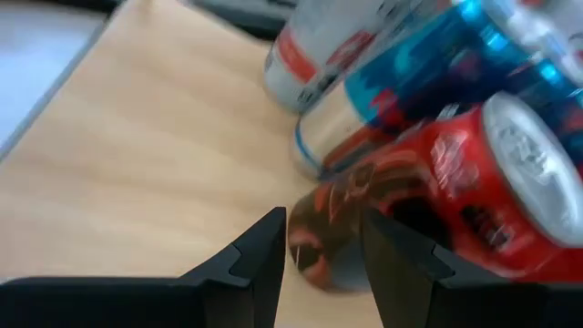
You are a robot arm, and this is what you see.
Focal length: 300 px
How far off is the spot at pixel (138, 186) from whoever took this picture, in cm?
14.9 cm

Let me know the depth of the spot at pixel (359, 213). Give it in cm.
12.8 cm

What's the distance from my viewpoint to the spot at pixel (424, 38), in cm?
12.4 cm

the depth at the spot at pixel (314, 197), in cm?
16.1 cm

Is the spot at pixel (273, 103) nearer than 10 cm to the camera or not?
no

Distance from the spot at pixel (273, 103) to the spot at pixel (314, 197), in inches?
3.6 in

